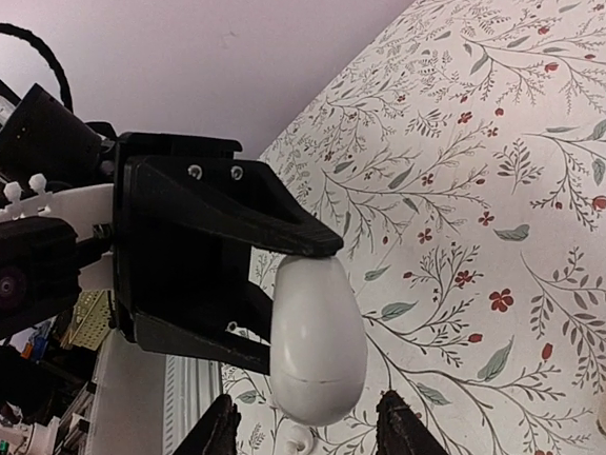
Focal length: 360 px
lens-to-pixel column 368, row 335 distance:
268 mm
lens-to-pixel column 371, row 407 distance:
227 mm
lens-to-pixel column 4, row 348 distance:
2051 mm
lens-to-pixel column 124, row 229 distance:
135 mm
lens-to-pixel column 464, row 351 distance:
202 mm
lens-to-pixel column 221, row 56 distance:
647 mm
